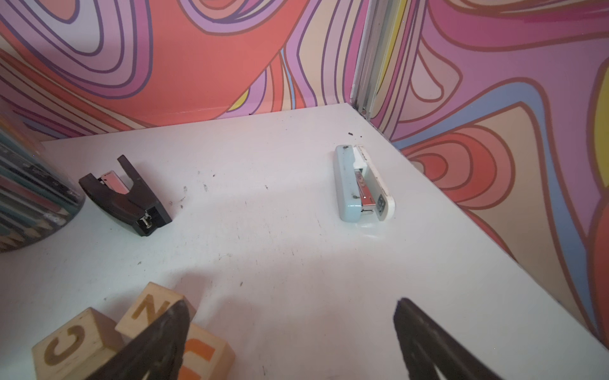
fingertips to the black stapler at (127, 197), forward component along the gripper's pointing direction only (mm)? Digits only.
121
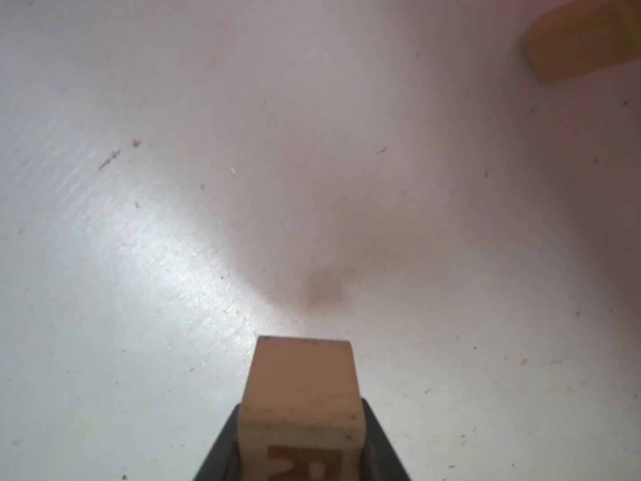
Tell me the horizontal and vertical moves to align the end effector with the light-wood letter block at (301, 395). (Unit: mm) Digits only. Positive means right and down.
[-2, -22]
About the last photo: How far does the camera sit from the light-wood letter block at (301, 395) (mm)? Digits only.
76
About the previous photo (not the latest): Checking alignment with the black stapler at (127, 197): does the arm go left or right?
left
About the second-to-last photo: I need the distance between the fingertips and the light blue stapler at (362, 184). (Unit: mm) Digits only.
162
